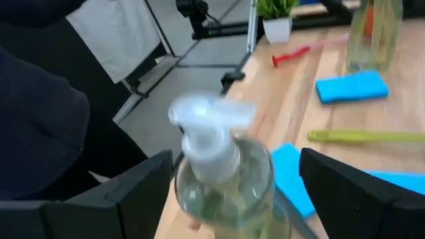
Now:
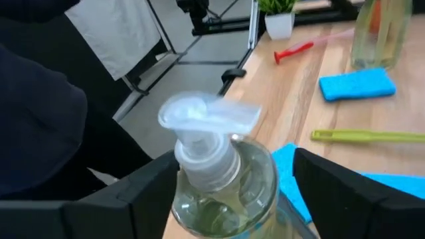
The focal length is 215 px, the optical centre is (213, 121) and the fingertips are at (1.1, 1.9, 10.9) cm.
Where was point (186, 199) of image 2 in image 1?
[193, 189]
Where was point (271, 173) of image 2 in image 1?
[268, 168]
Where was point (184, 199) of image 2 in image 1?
[191, 189]
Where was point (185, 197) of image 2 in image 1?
[191, 187]
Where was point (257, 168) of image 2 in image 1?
[255, 163]
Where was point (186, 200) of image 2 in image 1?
[192, 190]
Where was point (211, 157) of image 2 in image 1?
[214, 151]
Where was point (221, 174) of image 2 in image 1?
[223, 168]
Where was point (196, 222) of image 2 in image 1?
[202, 210]
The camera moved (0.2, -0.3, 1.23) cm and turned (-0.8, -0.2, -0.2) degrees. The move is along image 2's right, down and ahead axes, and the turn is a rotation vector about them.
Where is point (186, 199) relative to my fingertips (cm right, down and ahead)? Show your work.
Match in image 1: (193, 189)
Lens distortion: small
Without the rotation = (193, 189) rotated by (0.8, 0.2, 0.2) degrees = (194, 186)
Shift in y = 186 - 199 = -13 px
Pixels from centre = 186 - 121 = 65 px
Depth = (focal length * move down - pixels from centre * move ahead) / shift = (215 * (-0.3) - 65 * 1.23) / (-13) = (-64.5 - 79.95) / (-13) = -144.45 / (-13) = 11.1 cm
Right of the camera = (x - centre x) * depth / focal length = (186 - 213) * 11.1 / 215 = -1.4 cm
Down from the camera = (y - centre y) * depth / focal length = (199 - 121) * 11.1 / 215 = 4.0 cm
From the fingertips = (right, down, depth) - fingertips = (-1.4, 4.0, 11.1) - (1.1, 1.9, 10.9) = (-2.5, 2.1, 0.2) cm
Between the fingers? no
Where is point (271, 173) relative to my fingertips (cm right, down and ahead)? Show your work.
Match in image 1: (268, 168)
Lens distortion: small
Without the rotation = (268, 168) rotated by (0.8, 0.2, 0.2) degrees = (268, 165)
Shift in y = 165 - 173 = -8 px, too small to triangulate
Depth by eye ≈ 11.2 cm
Right of the camera = (x - centre x) * depth / focal length = (271 - 213) * 11.2 / 215 = 3.0 cm
Down from the camera = (y - centre y) * depth / focal length = (173 - 121) * 11.2 / 215 = 2.7 cm
From the fingertips = (right, down, depth) - fingertips = (3.0, 2.7, 11.2) - (1.1, 1.9, 10.9) = (1.9, 0.8, 0.3) cm
Between the fingers? yes
